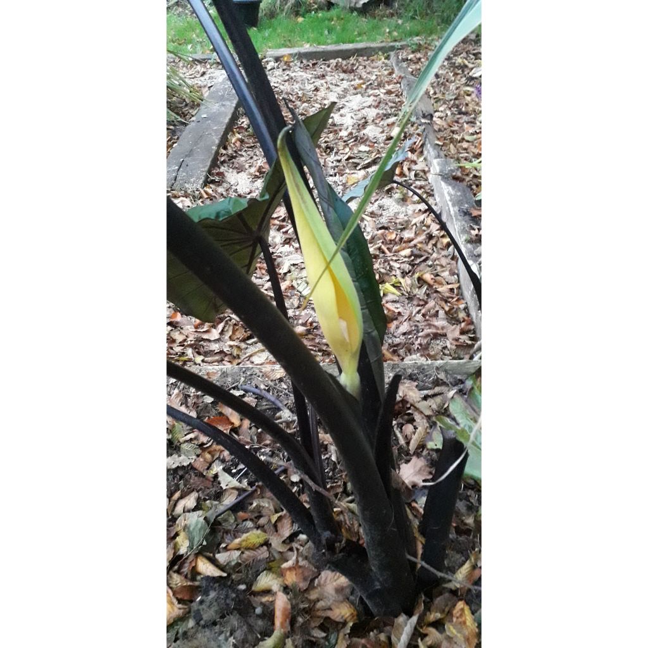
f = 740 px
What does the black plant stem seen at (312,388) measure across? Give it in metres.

Around 0.055 metres across.

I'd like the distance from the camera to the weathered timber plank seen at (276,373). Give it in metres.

2.381 metres.

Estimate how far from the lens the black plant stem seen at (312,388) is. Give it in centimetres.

Approximately 132.1 centimetres.

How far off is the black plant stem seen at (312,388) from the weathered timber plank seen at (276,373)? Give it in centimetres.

It's about 106.9 centimetres.

